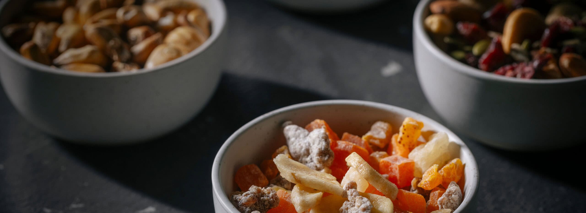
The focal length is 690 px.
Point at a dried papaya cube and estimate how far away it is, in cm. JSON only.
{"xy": [341, 156], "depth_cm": 30.3}
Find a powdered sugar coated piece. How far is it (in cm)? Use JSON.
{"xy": [309, 147], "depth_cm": 29.8}
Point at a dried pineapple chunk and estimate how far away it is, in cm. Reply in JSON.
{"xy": [307, 175], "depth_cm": 27.2}
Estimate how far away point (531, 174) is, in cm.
35.3
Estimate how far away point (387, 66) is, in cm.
45.0
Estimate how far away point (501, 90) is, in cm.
32.8
